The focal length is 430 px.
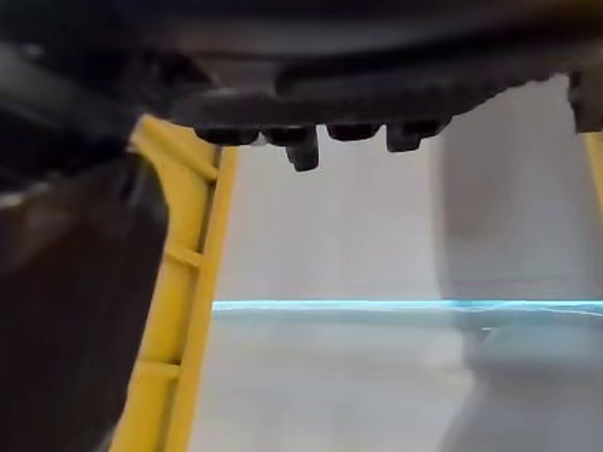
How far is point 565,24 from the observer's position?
0.173ft

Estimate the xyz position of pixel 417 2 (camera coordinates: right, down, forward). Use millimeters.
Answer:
(13, -26, 50)

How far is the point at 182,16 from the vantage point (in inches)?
1.93

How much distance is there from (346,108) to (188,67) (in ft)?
0.09

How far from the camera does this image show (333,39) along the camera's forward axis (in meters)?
0.05

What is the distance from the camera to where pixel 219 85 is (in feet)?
0.21

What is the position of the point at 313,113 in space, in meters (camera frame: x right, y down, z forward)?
(0.002, -0.019, 0.074)

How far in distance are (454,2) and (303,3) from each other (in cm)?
1.7

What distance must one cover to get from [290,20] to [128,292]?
4.2 cm

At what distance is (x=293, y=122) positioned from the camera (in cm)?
8.2

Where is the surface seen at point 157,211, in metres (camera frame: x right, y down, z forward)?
(-0.022, -0.002, 0.065)

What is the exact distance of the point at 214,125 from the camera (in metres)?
0.09

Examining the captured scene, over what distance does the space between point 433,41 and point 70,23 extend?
4.3cm

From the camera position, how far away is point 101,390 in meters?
0.06

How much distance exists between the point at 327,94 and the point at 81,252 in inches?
1.60

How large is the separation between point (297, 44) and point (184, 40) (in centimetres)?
1.4

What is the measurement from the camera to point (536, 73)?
61mm

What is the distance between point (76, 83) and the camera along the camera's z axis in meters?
0.06
